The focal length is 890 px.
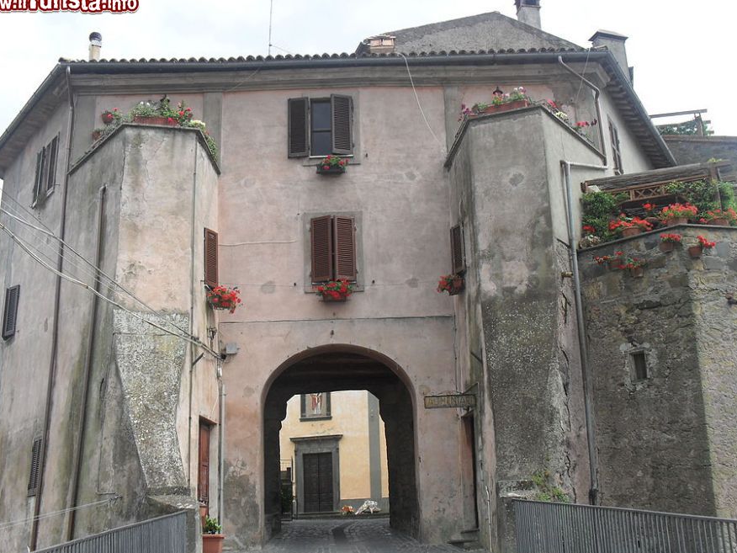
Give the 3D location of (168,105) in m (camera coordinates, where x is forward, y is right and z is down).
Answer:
(16.86, -3.76, -3.21)

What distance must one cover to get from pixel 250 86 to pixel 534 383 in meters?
8.84

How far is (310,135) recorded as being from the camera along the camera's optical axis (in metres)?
18.6

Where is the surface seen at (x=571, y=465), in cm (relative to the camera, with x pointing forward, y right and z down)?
(1449, 334, 309)

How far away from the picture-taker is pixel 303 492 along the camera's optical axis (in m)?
39.8

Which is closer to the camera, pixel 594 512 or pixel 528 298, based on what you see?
pixel 594 512

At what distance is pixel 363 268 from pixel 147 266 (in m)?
4.45

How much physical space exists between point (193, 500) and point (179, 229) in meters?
5.16

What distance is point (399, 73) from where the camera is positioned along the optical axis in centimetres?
1879

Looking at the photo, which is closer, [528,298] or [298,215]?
[528,298]

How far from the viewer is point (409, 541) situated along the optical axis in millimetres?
18443

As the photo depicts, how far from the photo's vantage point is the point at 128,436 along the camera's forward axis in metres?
13.8

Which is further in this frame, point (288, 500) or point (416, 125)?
point (288, 500)

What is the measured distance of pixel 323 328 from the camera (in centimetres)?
1751

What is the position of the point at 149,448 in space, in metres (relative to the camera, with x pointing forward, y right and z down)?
(13.69, -3.36, 2.64)

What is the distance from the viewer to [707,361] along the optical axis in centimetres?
1383

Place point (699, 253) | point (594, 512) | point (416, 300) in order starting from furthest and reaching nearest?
1. point (416, 300)
2. point (699, 253)
3. point (594, 512)

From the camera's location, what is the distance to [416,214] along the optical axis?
18190mm

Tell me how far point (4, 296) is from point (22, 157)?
3.53m

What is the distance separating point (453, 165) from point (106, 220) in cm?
676

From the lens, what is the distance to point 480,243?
15.8 m

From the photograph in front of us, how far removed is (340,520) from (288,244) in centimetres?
1721

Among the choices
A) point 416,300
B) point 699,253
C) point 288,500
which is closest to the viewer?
point 699,253
